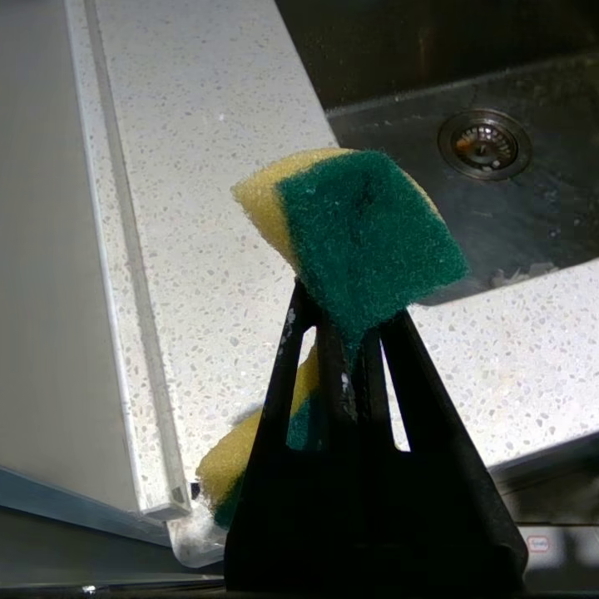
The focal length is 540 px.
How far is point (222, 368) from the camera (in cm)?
31.2
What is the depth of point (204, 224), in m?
0.353
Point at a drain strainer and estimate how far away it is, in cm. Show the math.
Location: (484, 142)
Endpoints: (438, 144), (530, 144)
Apparent size = 530 − 438 = 92 px
Actual size ≈ 11.3 cm
Distance = focal length × actual size ÷ apparent size = 540 × 11.3 ÷ 92 = 66.3 cm
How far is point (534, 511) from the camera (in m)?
1.054
